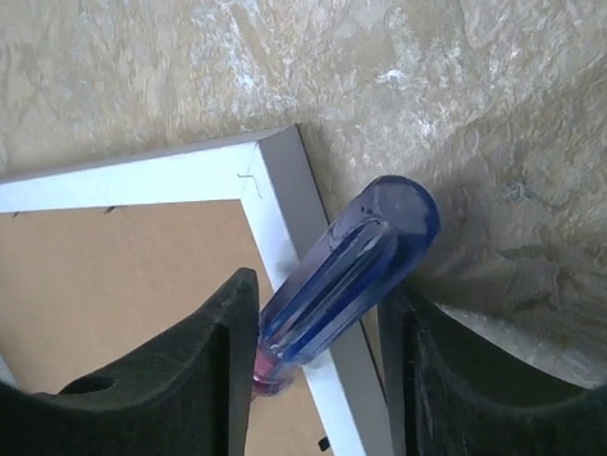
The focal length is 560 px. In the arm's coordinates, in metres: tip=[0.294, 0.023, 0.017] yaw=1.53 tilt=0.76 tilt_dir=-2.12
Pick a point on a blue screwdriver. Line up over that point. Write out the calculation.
Blue screwdriver: at (370, 247)
Where the gripper would land: (346, 259)
Gap right in the picture ≈ 0.024 m
Gap up in the picture ≈ 0.027 m
Picture right, in the arm's axes = (cos(yaw), sin(yaw)) = (cos(1.53), sin(1.53)) = (0.041, 0.999)
Picture up, in the arm's axes = (-sin(yaw), cos(yaw)) = (-0.999, 0.041)
Move = gap right * picture right + gap up * picture up = 0.024 * (0.041, 0.999) + 0.027 * (-0.999, 0.041) = (-0.026, 0.025) m
Target = tip + move = (0.294, 0.023) + (-0.026, 0.025) = (0.268, 0.048) m
Distance to move = sqrt((-0.026)^2 + 0.025^2) = 0.036 m
Lined up before the move (within 0.02 m)? 0.036 >= 0.02, so no
